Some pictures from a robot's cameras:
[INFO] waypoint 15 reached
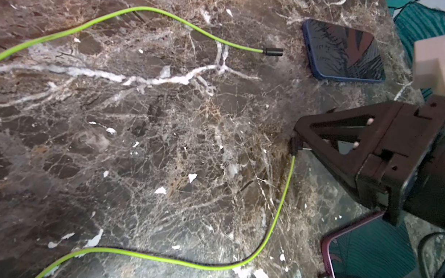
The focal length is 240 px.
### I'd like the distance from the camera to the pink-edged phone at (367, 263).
roughly 0.276 metres

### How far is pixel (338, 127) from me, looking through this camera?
roughly 0.247 metres

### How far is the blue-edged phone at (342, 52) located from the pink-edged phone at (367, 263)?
roughly 0.239 metres

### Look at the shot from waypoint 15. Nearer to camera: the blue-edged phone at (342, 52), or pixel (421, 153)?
pixel (421, 153)

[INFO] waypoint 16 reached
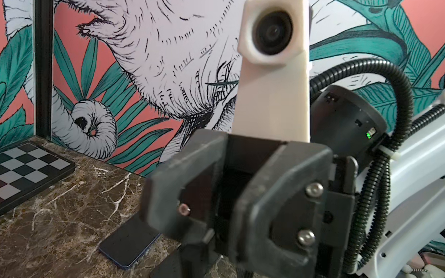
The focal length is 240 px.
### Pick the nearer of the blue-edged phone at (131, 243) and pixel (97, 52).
the blue-edged phone at (131, 243)

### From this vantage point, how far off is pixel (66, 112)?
roughly 0.695 metres

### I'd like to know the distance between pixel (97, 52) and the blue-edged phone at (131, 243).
roughly 0.477 metres

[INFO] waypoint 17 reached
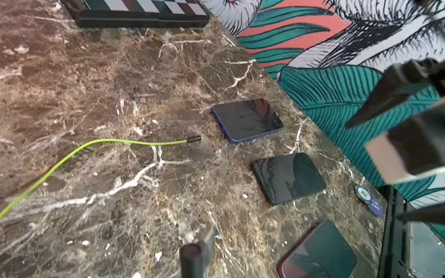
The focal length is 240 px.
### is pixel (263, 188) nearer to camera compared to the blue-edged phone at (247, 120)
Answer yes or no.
yes

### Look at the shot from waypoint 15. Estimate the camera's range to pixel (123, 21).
roughly 0.191 metres

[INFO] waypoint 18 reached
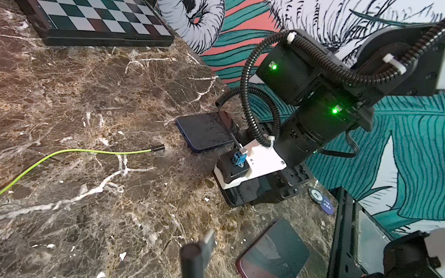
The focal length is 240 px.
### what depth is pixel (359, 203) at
roughly 0.673 metres

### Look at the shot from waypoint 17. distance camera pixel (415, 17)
roughly 0.502 metres

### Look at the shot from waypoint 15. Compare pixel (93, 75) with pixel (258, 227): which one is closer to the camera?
pixel (93, 75)

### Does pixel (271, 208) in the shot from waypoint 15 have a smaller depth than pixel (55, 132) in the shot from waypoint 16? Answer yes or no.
yes

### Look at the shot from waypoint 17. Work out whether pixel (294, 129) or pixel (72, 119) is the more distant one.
pixel (294, 129)

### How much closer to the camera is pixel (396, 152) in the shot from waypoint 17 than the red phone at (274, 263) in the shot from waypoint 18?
0.194 metres

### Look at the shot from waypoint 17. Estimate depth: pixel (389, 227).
roughly 0.507 metres

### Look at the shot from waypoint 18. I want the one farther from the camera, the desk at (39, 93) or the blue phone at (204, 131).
the blue phone

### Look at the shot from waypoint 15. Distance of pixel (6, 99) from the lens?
roughly 0.136 metres

